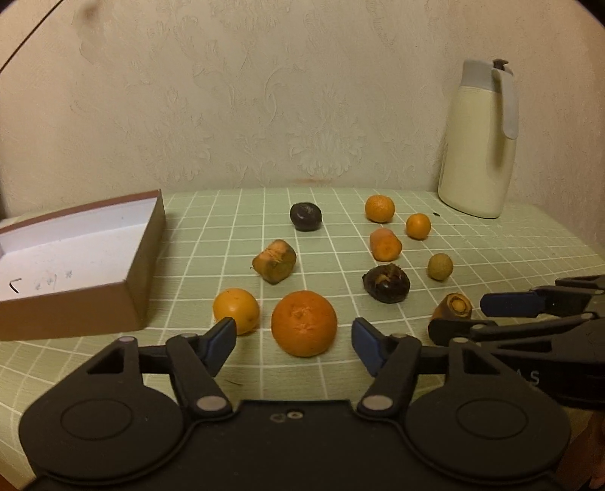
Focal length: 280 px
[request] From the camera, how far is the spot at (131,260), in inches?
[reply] The spot at (131,260) sits about 10.8 inches away.
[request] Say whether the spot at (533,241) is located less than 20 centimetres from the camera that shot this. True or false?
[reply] false
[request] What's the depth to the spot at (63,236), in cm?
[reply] Estimated at 31.1 centimetres.
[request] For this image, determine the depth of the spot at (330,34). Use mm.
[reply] 363 millimetres.
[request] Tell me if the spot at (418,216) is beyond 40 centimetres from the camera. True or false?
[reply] false
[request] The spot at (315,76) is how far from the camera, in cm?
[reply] 40.4 centimetres.
